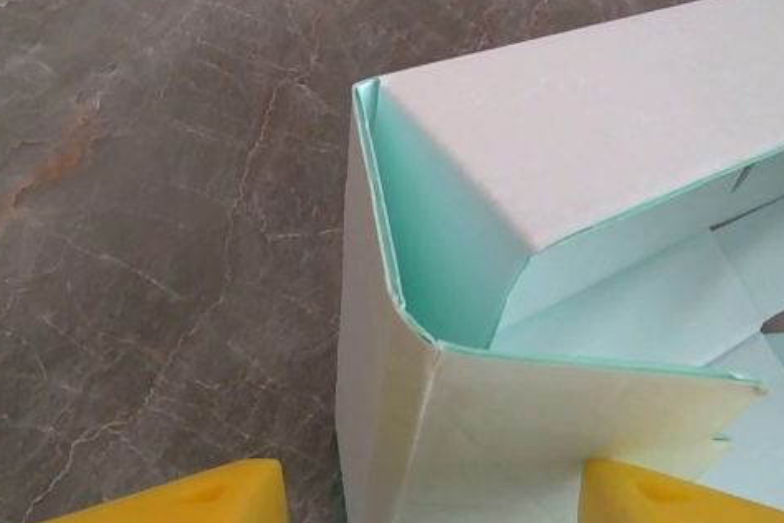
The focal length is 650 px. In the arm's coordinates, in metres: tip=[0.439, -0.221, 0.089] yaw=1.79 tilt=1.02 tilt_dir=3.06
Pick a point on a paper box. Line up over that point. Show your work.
Paper box: pixel (584, 217)
Where the gripper would land: (431, 489)
Error right in the image ≈ 0.006 m
Error up in the image ≈ 0.028 m
Image right, in the arm's axes = (cos(yaw), sin(yaw)) = (cos(1.79), sin(1.79)) = (-0.217, 0.976)
Image up, in the arm's axes = (-sin(yaw), cos(yaw)) = (-0.976, -0.217)
Move = error right · image right + error up · image up = 0.006 · (-0.217, 0.976) + 0.028 · (-0.976, -0.217) = (-0.029, 0.000) m
Goal = tip + move = (0.439, -0.221) + (-0.029, 0.000) = (0.410, -0.221) m
Distance to move = √((-0.029)² + 0.000²) = 0.029 m
Lined up already (within 0.02 m)? 0.029 ≥ 0.02, so no
